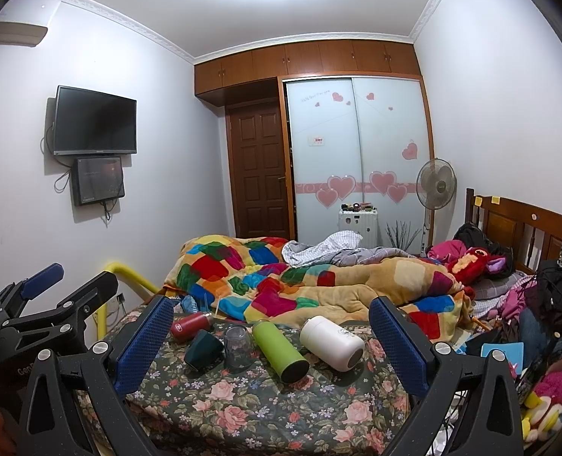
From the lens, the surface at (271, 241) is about 4.6 feet away.
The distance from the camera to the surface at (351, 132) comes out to 6.9 feet.
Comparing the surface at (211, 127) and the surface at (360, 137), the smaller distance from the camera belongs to the surface at (360, 137).
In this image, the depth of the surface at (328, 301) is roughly 2.8 feet.
